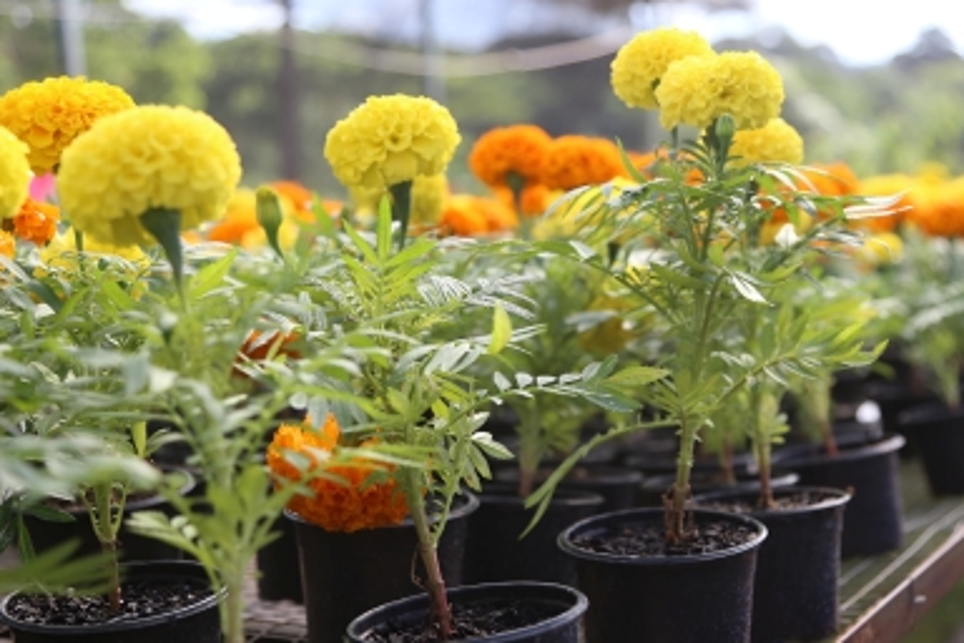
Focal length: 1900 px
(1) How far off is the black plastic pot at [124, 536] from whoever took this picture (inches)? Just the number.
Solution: 46.1
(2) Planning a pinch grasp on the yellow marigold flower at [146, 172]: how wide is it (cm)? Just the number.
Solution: 7.5
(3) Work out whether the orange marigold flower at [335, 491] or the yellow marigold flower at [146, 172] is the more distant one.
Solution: orange marigold flower
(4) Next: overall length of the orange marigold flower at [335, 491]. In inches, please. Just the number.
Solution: 3.1
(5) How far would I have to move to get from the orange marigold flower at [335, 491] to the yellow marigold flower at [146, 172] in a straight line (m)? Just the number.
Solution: 0.269
